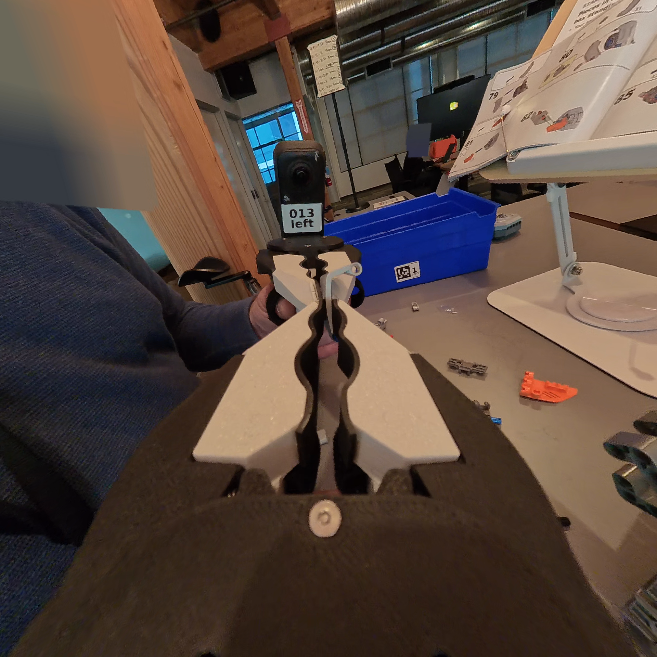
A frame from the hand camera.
Let me know how far beyond the spot at pixel [408, 405] the open instruction booklet at [587, 88] sits along the viewing direction. Answer in mm. Return JSON.
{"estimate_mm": 161}
Let me know how far beyond the white stand at [533, 313] the spot at pixel [227, 114] sits along the viewing direction. Answer in mm. Return JSON.
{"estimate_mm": 4289}
Let me know how far beyond the spot at pixel [58, 475] the spot at pixel [165, 220] sits along the viewing direction. Answer in mm. Return JSON.
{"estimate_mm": 482}
